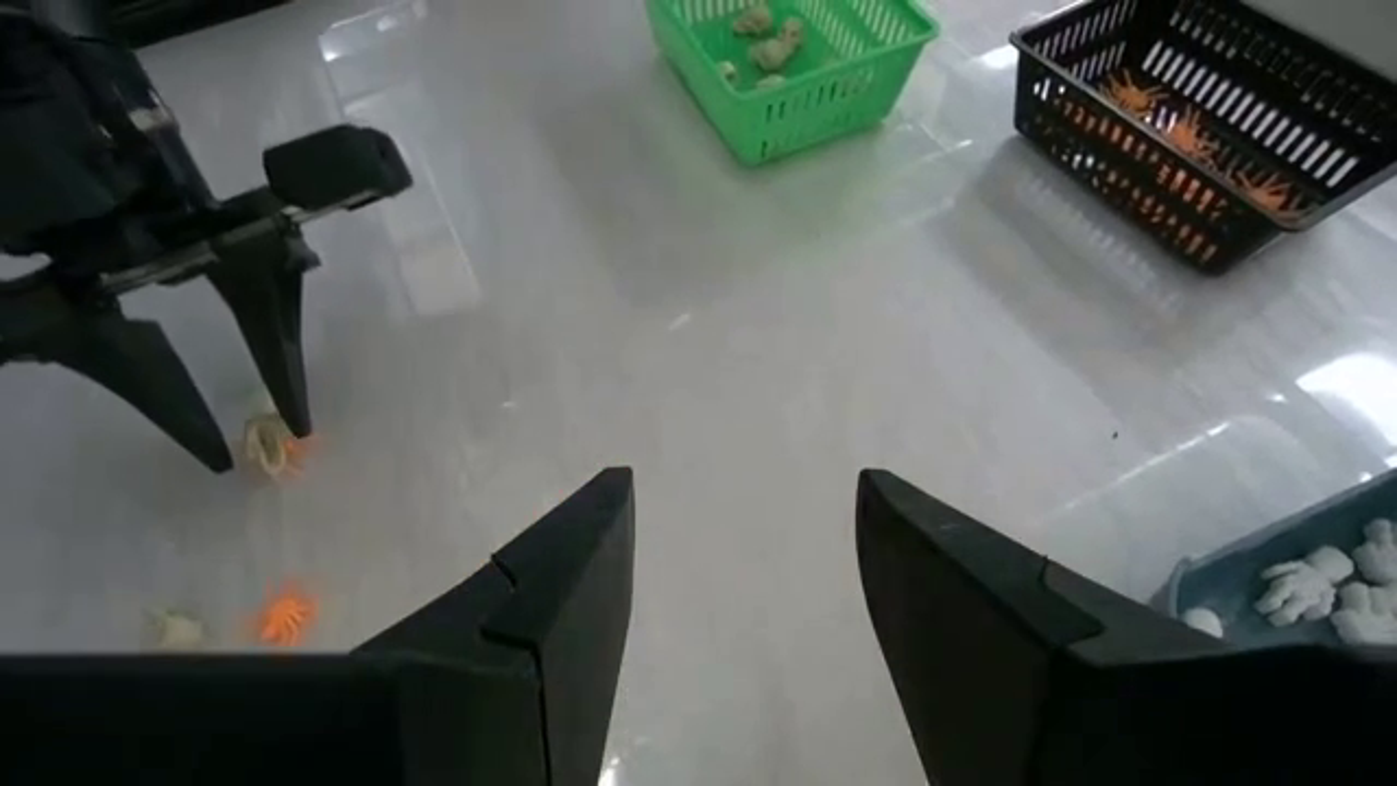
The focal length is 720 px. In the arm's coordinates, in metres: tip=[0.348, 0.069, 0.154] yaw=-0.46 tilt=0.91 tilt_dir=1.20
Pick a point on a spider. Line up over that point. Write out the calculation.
Spider: pixel (1147, 97)
Spot straight below the gripper: (774, 689)
Offset right in the image ≈ 0.218 m
Offset up in the image ≈ 0.296 m
Image right, in the arm's axes = (cos(yaw), sin(yaw)) = (cos(-0.46), sin(-0.46)) = (0.896, -0.444)
Image up, in the arm's axes = (-sin(yaw), cos(yaw)) = (0.444, 0.896)
Move = offset right × image right + offset up × image up = 0.218 × (0.896, -0.444) + 0.296 × (0.444, 0.896) = (0.327, 0.168) m
New position = tip + move = (0.348, 0.069) + (0.327, 0.168) = (0.675, 0.237) m
Length of the move = √(0.327² + 0.168²) = 0.368 m
Lined up already (within 0.02 m)? 0.368 ≥ 0.02, so no
